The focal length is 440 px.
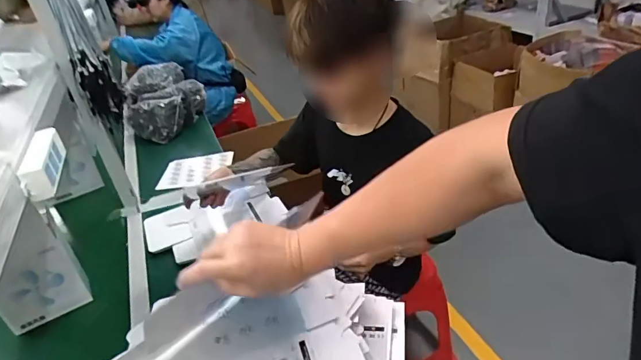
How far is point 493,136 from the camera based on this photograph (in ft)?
1.270

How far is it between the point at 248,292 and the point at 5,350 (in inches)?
29.43

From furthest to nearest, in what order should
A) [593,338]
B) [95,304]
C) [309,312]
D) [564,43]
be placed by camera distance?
[564,43] → [593,338] → [95,304] → [309,312]

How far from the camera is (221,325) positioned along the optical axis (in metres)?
0.732

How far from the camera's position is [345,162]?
1.071m

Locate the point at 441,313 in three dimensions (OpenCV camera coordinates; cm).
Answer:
(38.8, 42.8, 138.5)

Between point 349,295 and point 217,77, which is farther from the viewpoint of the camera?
point 217,77

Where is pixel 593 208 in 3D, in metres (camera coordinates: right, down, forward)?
(0.220, 0.023, 0.348)

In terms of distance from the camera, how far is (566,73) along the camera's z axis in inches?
79.62

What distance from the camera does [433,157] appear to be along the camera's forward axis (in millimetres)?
418

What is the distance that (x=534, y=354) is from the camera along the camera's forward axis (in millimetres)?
1406

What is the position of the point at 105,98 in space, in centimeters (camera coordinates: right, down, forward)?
(-56.7, -21.5, 116.0)

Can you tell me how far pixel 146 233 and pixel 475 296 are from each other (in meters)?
1.042

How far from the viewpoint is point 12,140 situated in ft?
2.276

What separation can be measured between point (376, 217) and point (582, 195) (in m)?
0.194

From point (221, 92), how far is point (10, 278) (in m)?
1.810

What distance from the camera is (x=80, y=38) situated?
1068 mm

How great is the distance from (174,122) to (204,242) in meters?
0.760

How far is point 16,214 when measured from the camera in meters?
0.616

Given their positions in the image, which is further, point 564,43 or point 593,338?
point 564,43

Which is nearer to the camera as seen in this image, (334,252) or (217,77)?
(334,252)

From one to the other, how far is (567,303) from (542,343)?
0.507 feet

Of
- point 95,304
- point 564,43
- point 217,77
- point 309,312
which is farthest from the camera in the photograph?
point 217,77
